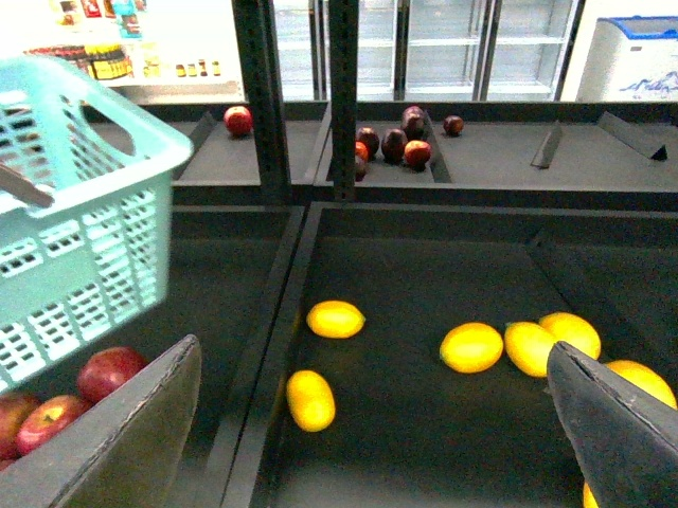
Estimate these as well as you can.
How far forward along the tool axis does the basket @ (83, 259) sit relative to the gripper's fingertips?
(1) 47.7cm (2) 102.0cm (3) 10.4cm (4) 22.3cm
-> 4
The basket on the left side of the tool?
(1) Yes (2) No
-> 1
